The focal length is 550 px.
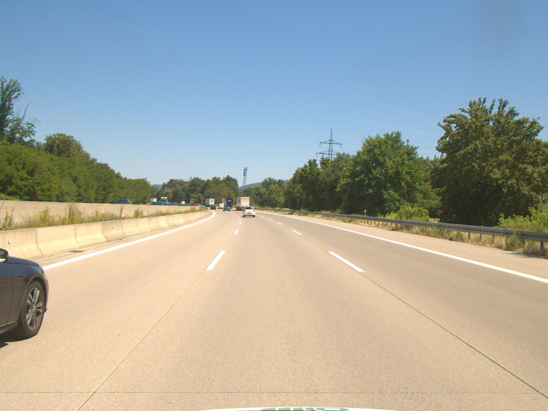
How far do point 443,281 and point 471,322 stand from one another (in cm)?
421

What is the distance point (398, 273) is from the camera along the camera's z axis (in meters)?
12.8

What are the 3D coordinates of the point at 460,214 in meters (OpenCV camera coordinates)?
(12.83, 0.59, 38.10)

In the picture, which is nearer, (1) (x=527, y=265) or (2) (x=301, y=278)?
(2) (x=301, y=278)

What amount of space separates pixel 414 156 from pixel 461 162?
3428cm

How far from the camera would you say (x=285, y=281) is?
11.4m

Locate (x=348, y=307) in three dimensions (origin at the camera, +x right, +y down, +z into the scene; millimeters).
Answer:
(1163, 1502, 8586)

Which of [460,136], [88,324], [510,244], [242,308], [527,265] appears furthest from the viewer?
[460,136]

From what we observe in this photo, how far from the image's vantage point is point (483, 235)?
981 inches

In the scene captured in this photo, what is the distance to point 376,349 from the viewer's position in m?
5.90

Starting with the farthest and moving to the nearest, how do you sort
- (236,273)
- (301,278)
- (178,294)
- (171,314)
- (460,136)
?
(460,136) > (236,273) > (301,278) > (178,294) > (171,314)

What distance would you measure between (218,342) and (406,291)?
193 inches

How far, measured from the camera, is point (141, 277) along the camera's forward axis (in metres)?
11.9

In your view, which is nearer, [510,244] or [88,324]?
[88,324]

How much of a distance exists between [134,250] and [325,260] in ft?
23.7

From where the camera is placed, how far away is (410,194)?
6672cm

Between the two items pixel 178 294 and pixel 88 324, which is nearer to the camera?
pixel 88 324

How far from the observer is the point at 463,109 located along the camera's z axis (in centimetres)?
3752

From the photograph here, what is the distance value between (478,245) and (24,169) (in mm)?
71570

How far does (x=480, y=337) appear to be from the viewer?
21.5 feet

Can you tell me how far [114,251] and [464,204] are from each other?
85.1ft

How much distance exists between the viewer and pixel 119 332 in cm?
681

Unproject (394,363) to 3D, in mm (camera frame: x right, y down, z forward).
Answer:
(1186, 1480, 5452)
